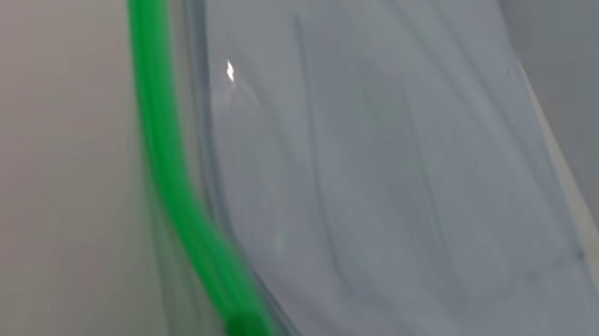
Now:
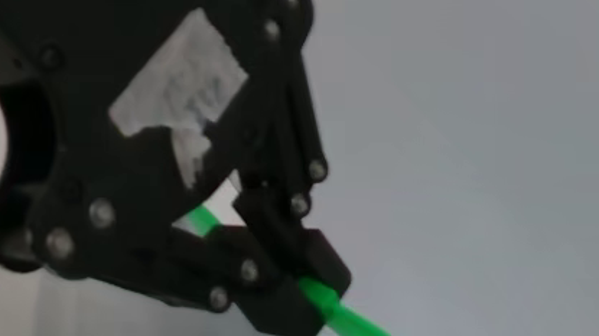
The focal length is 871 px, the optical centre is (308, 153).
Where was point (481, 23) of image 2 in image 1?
out of view
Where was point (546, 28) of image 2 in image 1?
out of view
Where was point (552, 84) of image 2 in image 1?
out of view
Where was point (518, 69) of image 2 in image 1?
out of view
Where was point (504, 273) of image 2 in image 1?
out of view
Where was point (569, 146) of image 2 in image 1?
out of view
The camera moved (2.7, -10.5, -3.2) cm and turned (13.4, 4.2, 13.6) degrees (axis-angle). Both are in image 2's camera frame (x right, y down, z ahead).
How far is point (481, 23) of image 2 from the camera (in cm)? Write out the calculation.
Match in image 1: out of view, so can't triangulate
Depth ≈ 47.8 cm
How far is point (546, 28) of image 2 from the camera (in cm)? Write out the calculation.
Match in image 1: out of view, so can't triangulate
Depth ≈ 45.4 cm
